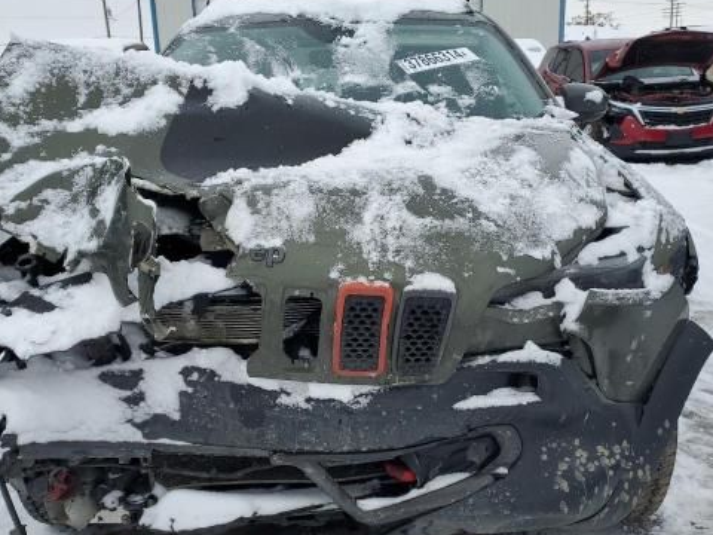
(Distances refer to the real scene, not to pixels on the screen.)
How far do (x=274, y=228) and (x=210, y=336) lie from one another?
33 centimetres

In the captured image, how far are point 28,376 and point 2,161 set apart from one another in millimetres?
617

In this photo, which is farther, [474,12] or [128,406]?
[474,12]

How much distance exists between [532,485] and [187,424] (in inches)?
35.0

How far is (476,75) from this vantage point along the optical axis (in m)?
3.28

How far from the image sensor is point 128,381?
1853 millimetres

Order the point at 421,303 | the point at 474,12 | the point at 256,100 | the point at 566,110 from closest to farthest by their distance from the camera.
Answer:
the point at 421,303 < the point at 256,100 < the point at 566,110 < the point at 474,12

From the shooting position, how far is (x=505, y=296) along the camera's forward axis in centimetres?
191

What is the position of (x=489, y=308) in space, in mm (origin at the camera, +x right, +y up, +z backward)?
(337, -104, -1863)

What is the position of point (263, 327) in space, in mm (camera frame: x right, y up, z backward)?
(-230, -149, -1807)

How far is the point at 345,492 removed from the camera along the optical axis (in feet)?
6.00

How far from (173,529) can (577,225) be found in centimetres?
138

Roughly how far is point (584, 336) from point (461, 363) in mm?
334

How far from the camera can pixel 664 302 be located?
2.03 meters

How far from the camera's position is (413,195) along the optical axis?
2.01 m

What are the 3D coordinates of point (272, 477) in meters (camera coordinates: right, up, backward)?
(-0.22, -0.55, -1.91)

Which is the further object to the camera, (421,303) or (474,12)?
(474,12)

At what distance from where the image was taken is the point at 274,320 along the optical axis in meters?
1.80

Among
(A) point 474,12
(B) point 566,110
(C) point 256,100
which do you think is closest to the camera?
(C) point 256,100

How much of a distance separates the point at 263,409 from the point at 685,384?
3.86ft

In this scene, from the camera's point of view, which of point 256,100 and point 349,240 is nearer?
point 349,240

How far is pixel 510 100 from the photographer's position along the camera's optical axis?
123 inches

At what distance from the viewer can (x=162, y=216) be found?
6.55 ft
